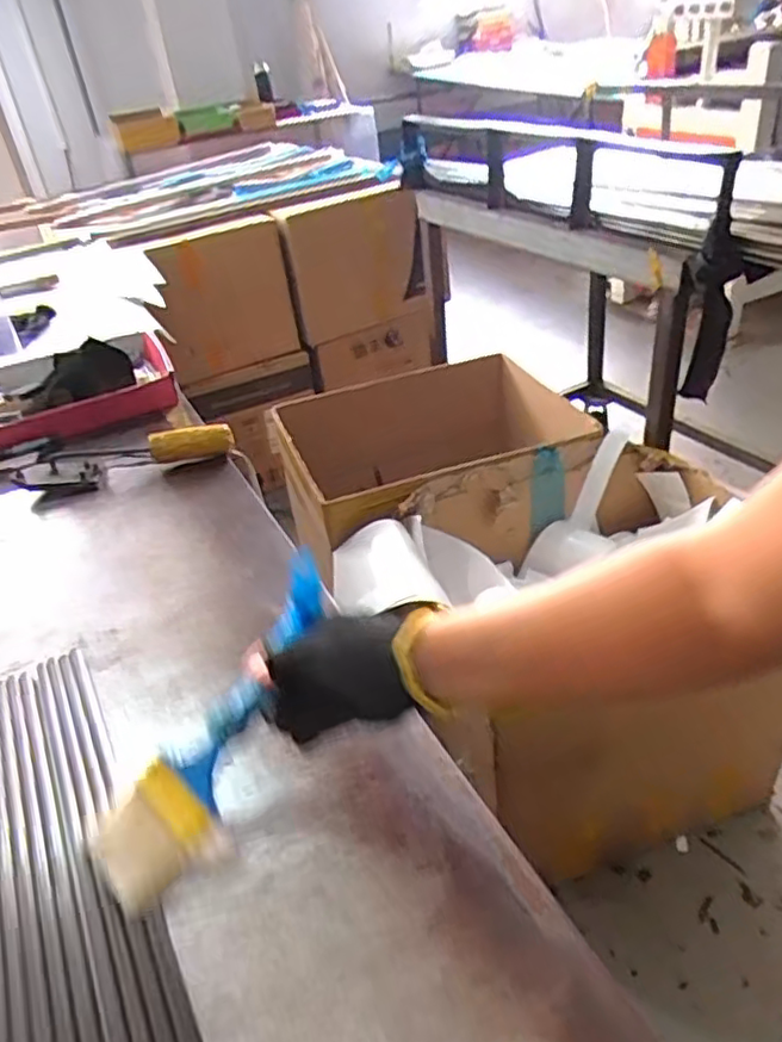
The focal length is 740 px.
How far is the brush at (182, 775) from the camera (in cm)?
50.3
